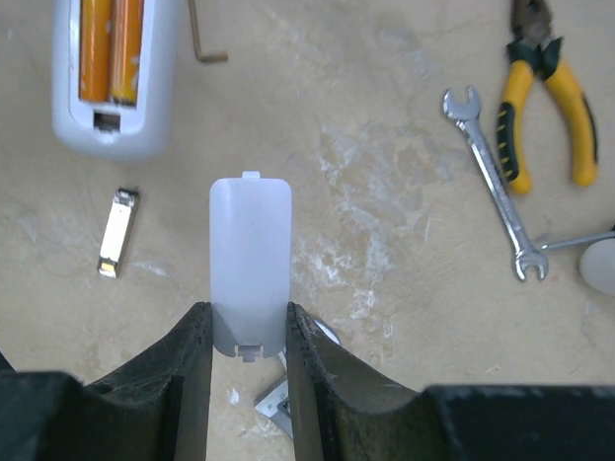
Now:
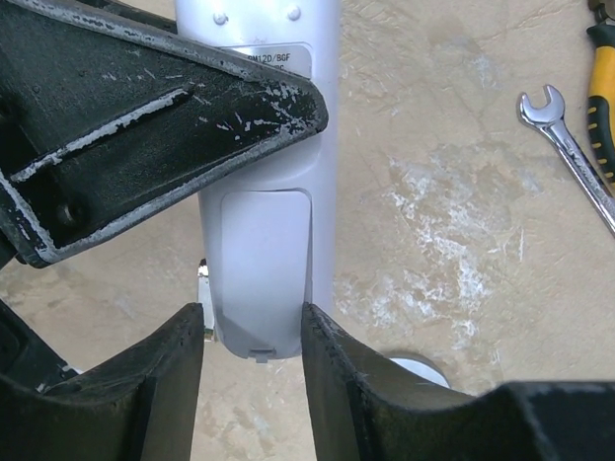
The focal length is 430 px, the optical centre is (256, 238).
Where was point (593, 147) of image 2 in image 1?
[499, 147]
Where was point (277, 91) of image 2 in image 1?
moved
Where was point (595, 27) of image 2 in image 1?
[514, 44]
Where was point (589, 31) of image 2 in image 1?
[509, 46]
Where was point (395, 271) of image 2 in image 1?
[309, 233]
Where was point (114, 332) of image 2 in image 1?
[8, 252]
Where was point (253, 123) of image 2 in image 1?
moved
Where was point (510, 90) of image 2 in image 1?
[438, 84]
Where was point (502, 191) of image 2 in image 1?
[418, 174]
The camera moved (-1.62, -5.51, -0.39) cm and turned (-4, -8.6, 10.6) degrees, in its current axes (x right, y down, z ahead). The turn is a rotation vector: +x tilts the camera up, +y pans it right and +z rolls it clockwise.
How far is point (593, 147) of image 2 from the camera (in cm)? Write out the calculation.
Match in image 1: (499, 147)
Lens distortion: small
Corrected for the turn = (499, 147) rotated by (4, 8.6, -10.6) degrees = (572, 48)
Shift in y = 48 - 147 = -99 px
Pixels from centre = 48 - 238 = -190 px
Depth = (focal length * move down - pixels from centre * move ahead) / shift = (430 * (-5.51) - (-190) * (-0.39)) / (-99) = (-2369.3 - 74.1) / (-99) = -2443.4 / (-99) = 24.7 cm
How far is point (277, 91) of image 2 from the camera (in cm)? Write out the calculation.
Match in image 1: it moved, so can't triangulate
Depth by eye: about 10.8 cm
